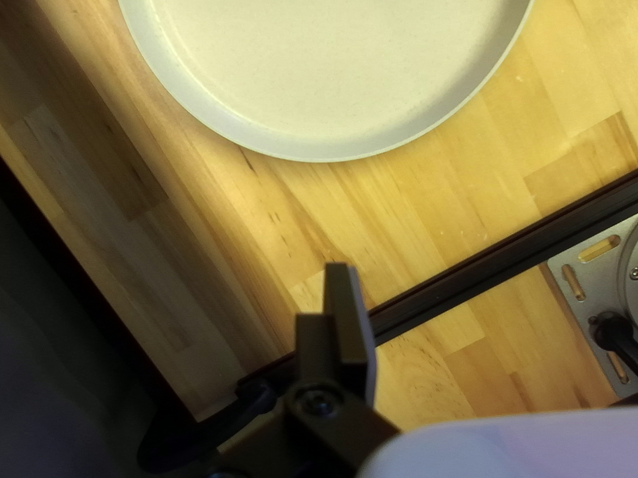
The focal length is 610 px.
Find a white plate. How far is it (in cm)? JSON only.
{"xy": [335, 36], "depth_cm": 37.7}
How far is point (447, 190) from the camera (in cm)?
40.8
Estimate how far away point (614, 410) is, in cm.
8.0
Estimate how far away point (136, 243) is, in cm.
43.4
